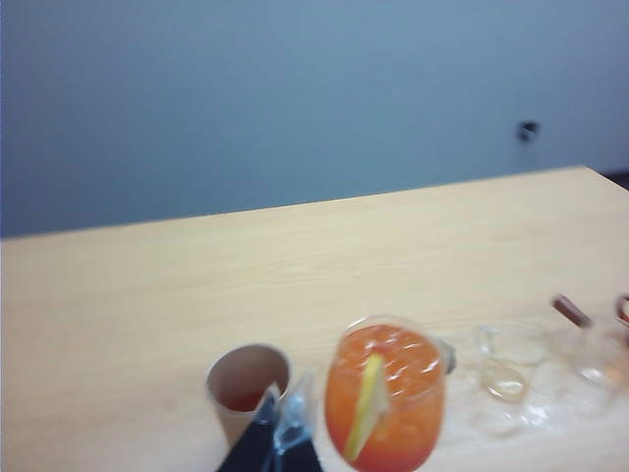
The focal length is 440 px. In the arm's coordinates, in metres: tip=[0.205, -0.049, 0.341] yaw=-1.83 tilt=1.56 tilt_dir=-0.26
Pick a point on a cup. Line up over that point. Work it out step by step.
Cup: at (241, 378)
Where the gripper would land: below the image
Offset right in the image ≈ -0.076 m
Offset up in the image ≈ 0.236 m
Image right, in the arm's axes = (cos(yaw), sin(yaw)) = (cos(-1.83), sin(-1.83)) = (-0.256, -0.967)
Image up, in the arm's axes = (-sin(yaw), cos(yaw)) = (0.967, -0.256)
Move = offset right · image right + offset up · image up = -0.076 · (-0.256, -0.967) + 0.236 · (0.967, -0.256) = (0.248, 0.013) m
Target = tip + move = (0.205, -0.049) + (0.248, 0.013) = (0.453, -0.036) m
Length of the move = √(0.248² + 0.013²) = 0.248 m
Lined up to begin with (within 0.02 m)? 0.248 ≥ 0.02, so no
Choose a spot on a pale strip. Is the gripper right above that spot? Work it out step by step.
Pale strip: at (370, 408)
Where the gripper would land: below the image
Offset right in the image ≈ 0.030 m
Offset up in the image ≈ 0.100 m
Image right, in the arm's axes = (cos(yaw), sin(yaw)) = (cos(-1.83), sin(-1.83)) = (-0.256, -0.967)
Image up, in the arm's axes = (-sin(yaw), cos(yaw)) = (0.967, -0.256)
Move = offset right · image right + offset up · image up = 0.030 · (-0.256, -0.967) + 0.100 · (0.967, -0.256) = (0.089, -0.055) m
Target = tip + move = (0.205, -0.049) + (0.089, -0.055) = (0.294, -0.104) m
Length of the move = √(0.089² + (-0.055)²) = 0.105 m
Lined up (within 0.02 m)? 0.105 ≥ 0.02, so no
